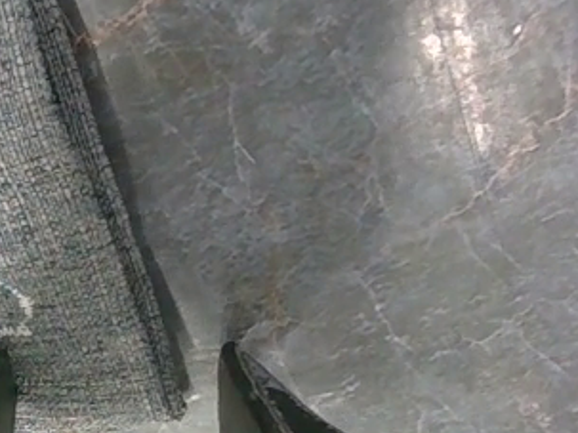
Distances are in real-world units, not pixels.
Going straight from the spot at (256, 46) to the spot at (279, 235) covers 3.2 centimetres.
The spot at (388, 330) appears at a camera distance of 14.8 centimetres.
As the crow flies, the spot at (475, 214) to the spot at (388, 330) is 2.5 centimetres.
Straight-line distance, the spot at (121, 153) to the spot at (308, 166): 3.0 centimetres.
